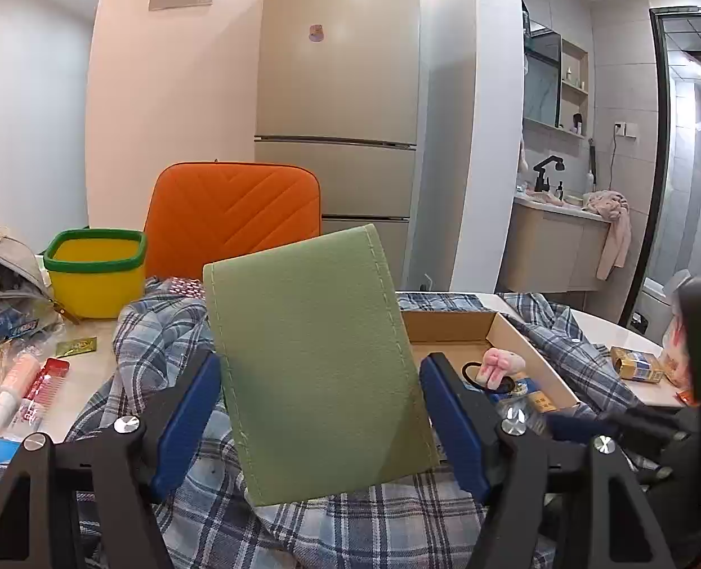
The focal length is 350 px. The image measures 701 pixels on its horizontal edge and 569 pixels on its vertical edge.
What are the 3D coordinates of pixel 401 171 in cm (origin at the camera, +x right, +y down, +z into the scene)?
(17.0, -36.4, 108.3)

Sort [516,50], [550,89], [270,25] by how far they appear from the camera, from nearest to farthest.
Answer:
1. [270,25]
2. [516,50]
3. [550,89]

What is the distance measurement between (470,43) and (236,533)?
1.503m

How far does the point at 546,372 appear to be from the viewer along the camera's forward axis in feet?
0.986

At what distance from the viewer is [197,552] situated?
144 mm

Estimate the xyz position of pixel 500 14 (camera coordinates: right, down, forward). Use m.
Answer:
(0.631, -1.042, 0.964)

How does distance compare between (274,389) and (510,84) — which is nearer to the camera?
(274,389)

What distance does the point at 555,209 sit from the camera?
1314 mm

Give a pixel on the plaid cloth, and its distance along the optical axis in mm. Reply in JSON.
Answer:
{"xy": [319, 537], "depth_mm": 167}

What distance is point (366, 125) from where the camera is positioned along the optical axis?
100.2 cm

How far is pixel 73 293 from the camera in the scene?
317 millimetres

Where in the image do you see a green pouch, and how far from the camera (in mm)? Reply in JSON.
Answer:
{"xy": [319, 368], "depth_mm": 117}

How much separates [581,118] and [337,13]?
167.0 centimetres

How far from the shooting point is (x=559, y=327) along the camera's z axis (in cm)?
43.9

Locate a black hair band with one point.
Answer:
[496,368]

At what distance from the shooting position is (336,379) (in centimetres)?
11.6

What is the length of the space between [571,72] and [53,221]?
4.176 metres

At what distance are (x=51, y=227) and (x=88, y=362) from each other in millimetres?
3154

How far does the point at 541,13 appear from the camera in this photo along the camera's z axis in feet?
4.377

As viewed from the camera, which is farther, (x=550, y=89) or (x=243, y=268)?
(x=550, y=89)
